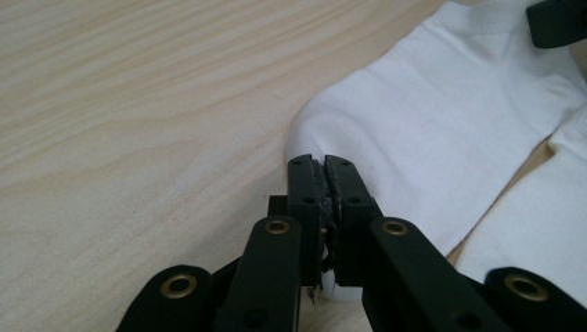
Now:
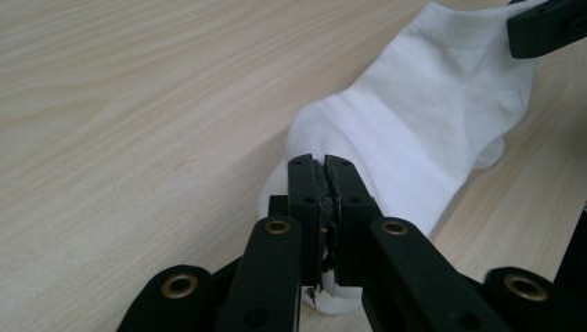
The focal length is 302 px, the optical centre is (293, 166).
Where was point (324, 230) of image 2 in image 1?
on the gripper
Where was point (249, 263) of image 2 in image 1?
on the gripper
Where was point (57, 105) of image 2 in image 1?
[140, 149]
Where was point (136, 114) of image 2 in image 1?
[243, 165]
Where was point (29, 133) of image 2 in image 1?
[105, 192]
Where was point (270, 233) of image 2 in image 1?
on the gripper
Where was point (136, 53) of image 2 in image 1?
[237, 70]
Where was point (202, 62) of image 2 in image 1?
[324, 86]
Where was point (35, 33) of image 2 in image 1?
[112, 40]
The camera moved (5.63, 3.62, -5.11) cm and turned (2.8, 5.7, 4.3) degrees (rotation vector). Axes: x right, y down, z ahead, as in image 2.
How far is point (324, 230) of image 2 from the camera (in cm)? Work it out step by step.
In image 1: it moves with the camera, so can't triangulate
Estimated depth: about 7.9 cm
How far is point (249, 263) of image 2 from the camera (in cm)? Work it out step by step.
In image 1: it moves with the camera, so can't triangulate
Estimated depth: about 5.9 cm
